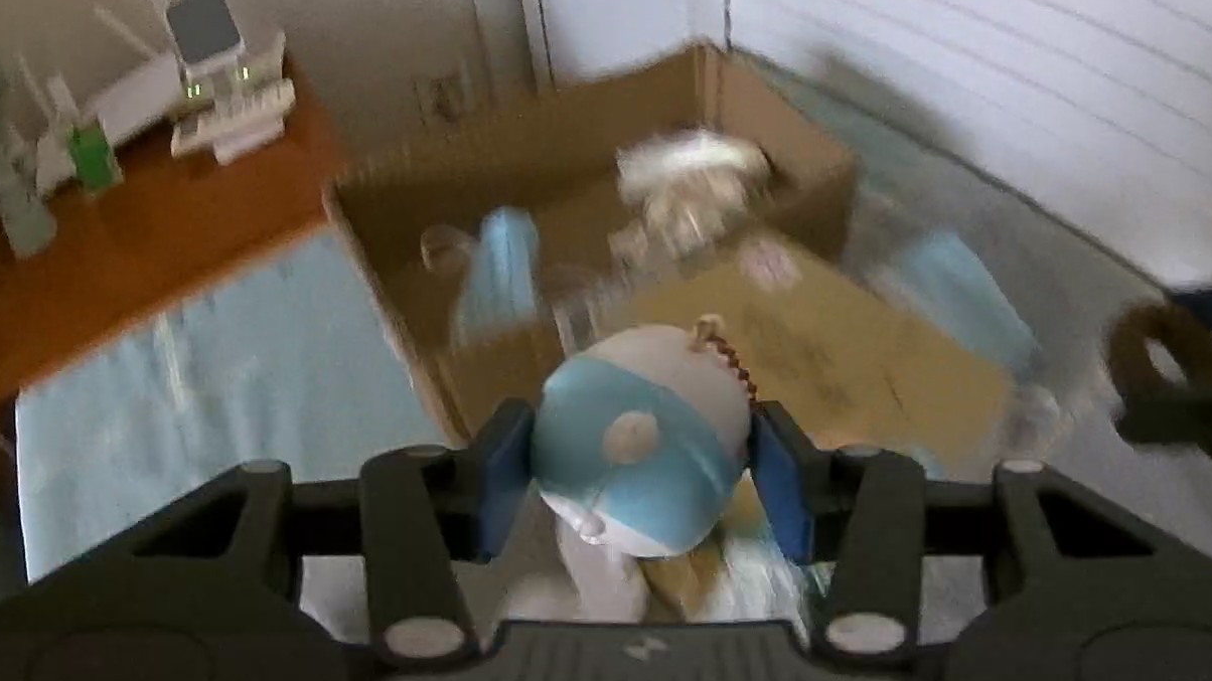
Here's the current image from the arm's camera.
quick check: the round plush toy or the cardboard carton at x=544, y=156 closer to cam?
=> round plush toy
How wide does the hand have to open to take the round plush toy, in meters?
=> 0.038
